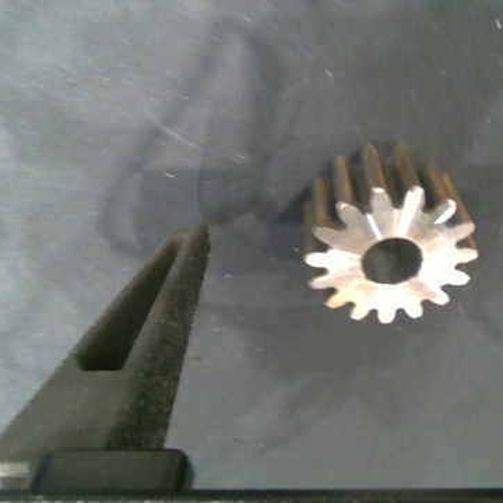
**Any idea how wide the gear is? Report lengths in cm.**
The true width of the gear is 4 centimetres.

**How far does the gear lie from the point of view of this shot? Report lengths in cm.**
The range from the camera to the gear is 12 centimetres.

